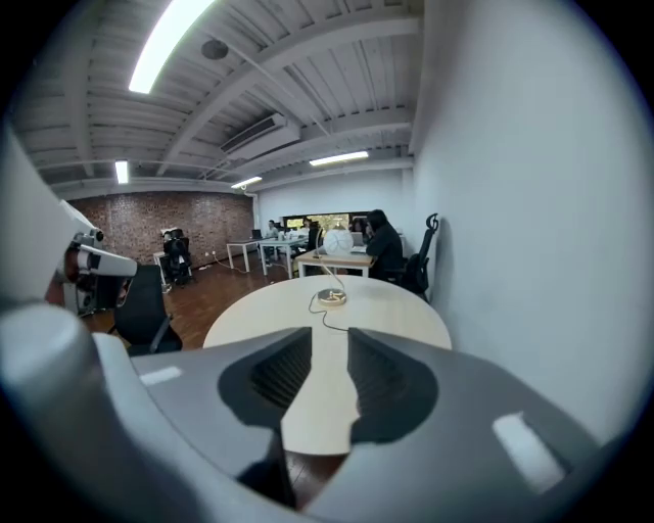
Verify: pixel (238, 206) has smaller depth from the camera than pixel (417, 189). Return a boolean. False
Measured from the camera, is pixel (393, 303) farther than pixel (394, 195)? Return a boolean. False
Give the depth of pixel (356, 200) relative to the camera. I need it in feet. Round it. 13
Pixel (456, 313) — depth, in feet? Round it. 3
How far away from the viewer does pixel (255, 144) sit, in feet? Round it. 7
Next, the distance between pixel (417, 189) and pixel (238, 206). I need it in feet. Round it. 18
